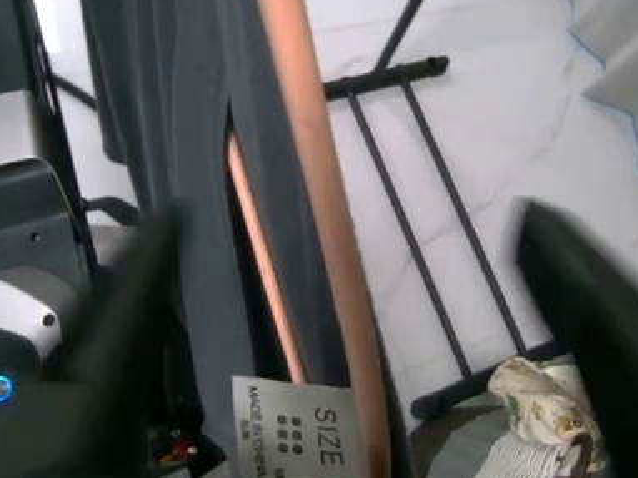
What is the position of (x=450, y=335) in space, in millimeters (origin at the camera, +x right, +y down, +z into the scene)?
(282, 207, 1161)

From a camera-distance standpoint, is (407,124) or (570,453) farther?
(407,124)

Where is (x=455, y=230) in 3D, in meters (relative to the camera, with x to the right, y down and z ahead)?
(0.310, -0.020, 1.224)

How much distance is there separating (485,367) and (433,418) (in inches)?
6.68

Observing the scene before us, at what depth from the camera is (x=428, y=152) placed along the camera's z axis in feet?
4.13

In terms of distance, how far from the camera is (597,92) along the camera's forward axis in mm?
1381

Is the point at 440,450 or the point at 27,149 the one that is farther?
the point at 440,450

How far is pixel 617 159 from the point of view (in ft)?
4.48

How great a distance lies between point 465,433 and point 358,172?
1.932 feet

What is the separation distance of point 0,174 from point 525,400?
657 mm

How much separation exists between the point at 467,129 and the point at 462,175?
0.12 metres

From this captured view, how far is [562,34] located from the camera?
1435 millimetres

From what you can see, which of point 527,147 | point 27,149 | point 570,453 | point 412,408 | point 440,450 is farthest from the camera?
point 527,147

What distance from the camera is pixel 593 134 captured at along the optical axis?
137.3 centimetres

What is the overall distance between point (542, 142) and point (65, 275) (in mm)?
1253

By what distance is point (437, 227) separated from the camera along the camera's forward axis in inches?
47.92

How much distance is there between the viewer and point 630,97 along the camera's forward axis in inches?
52.95

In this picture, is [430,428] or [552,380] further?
[430,428]

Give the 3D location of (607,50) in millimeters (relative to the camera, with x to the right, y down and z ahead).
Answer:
(753, -492, 1394)

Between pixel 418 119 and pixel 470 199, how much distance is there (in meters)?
0.23

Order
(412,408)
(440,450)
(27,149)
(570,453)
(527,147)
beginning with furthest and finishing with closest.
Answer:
(527,147) → (412,408) → (440,450) → (570,453) → (27,149)

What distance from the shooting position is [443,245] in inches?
47.65

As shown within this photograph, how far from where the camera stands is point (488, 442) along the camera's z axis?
2.605 feet
